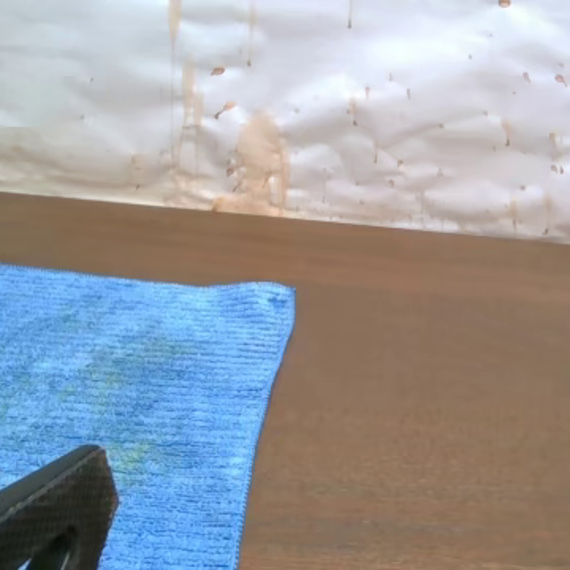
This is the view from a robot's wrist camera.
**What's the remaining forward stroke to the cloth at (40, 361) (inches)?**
8.4 inches

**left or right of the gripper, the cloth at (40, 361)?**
left

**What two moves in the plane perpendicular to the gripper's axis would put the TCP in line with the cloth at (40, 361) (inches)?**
left: 9.1 inches and down: 5.3 inches

